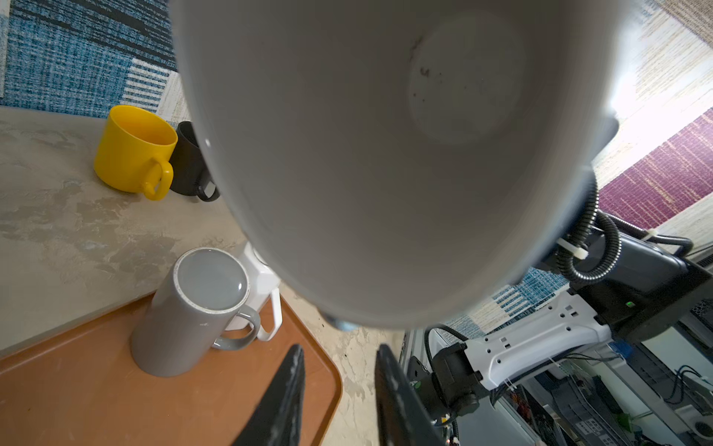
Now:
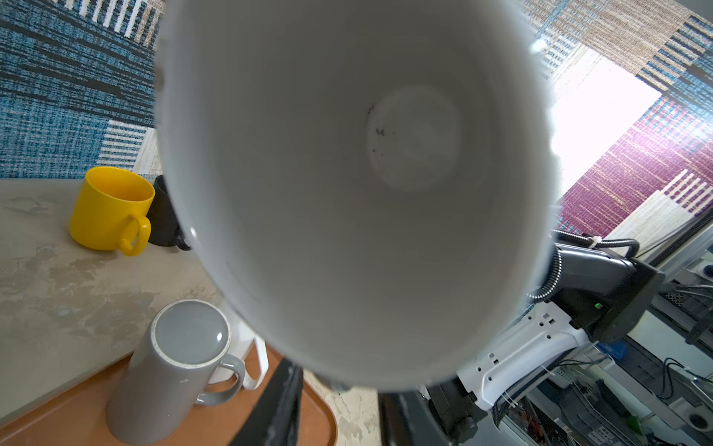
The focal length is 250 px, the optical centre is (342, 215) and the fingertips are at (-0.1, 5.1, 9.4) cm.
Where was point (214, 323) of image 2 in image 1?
[233, 273]
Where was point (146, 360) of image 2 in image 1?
[168, 300]
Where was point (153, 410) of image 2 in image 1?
[173, 347]
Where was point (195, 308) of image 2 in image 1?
[215, 256]
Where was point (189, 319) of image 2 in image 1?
[209, 266]
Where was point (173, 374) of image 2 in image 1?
[194, 317]
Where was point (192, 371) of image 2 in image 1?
[211, 316]
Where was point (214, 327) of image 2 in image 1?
[234, 277]
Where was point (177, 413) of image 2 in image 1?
[195, 353]
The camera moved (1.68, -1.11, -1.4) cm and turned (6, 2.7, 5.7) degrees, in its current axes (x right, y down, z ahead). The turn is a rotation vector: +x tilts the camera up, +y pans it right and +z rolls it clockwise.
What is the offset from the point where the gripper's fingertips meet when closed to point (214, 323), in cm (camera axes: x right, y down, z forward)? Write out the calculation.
In image 1: (233, 273)
Lens distortion: small
Without the rotation = (233, 273) rotated by (-6, -2.7, -5.7) degrees = (223, 315)
Parallax in x = 223 - 214 = 9 px, too small to triangulate
Depth by eye ≈ 27.4 cm
Right of the camera ≈ -14.0 cm
Down from the camera ≈ 11.1 cm
Offset = (right, down, depth) - fingertips = (-14.0, 11.1, 27.4) - (-0.1, 5.1, 9.4) = (-13.9, 6.0, 18.0) cm
Is that point where the fingertips would close? no
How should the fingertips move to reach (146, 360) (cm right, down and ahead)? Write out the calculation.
In image 1: (168, 300)
Lens distortion: small
Without the rotation = (168, 300) rotated by (-6, -2.7, -5.7) degrees = (153, 353)
Parallax in x = 153 - 146 = 7 px, too small to triangulate
Depth by eye ≈ 22.4 cm
Right of the camera ≈ -17.5 cm
Down from the camera ≈ 12.2 cm
Offset = (right, down, depth) - fingertips = (-17.5, 12.2, 22.4) - (-0.1, 5.1, 9.4) = (-17.4, 7.1, 13.0) cm
Is that point where the fingertips would close? no
